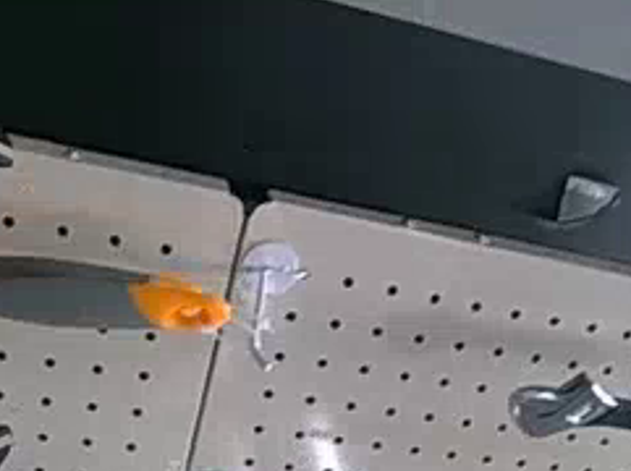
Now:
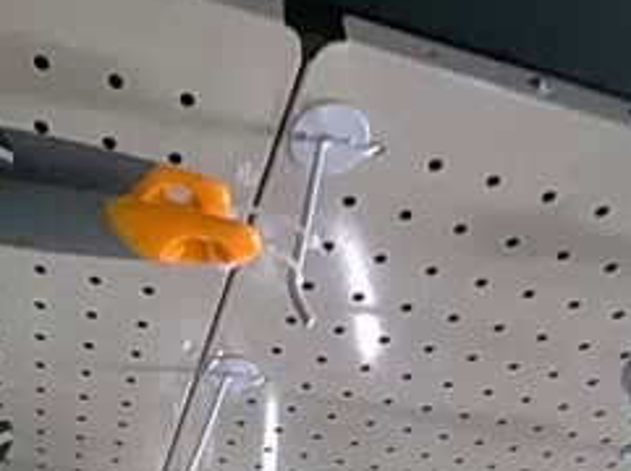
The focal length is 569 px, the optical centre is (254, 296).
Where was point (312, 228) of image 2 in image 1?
[265, 338]
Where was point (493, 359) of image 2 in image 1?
[432, 450]
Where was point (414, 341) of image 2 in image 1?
[364, 438]
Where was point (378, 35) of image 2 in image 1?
[294, 198]
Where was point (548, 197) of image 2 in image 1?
[435, 299]
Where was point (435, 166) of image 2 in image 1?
[348, 283]
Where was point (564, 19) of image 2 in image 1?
[413, 181]
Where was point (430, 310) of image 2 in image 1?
[370, 406]
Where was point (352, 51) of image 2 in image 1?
[277, 207]
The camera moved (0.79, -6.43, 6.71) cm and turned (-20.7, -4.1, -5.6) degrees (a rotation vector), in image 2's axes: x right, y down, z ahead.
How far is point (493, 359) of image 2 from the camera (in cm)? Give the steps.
Match in image 1: (432, 450)
Lens distortion: small
With the camera's turn undone = (432, 450) rotated by (20.7, 4.1, 5.6) degrees = (465, 260)
Parallax in y = 260 - 359 = -99 px
Pixels from centre = 260 - 296 = -36 px
Depth = (focal length * move down - pixels from centre * move ahead) / parallax = (569 * (-6.43) - (-36) * 6.71) / (-99) = (-3658.67 - (-241.56)) / (-99) = -3417.11 / (-99) = 34.5 cm
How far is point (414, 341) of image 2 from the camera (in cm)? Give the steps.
Match in image 1: (364, 438)
Lens distortion: small
With the camera's turn undone = (364, 438) rotated by (20.7, 4.1, 5.6) degrees = (399, 242)
Parallax in y = 242 - 341 = -99 px
Pixels from centre = 242 - 296 = -54 px
Depth = (focal length * move down - pixels from centre * move ahead) / parallax = (569 * (-6.43) - (-54) * 6.71) / (-99) = (-3658.67 - (-362.34)) / (-99) = -3296.33 / (-99) = 33.3 cm
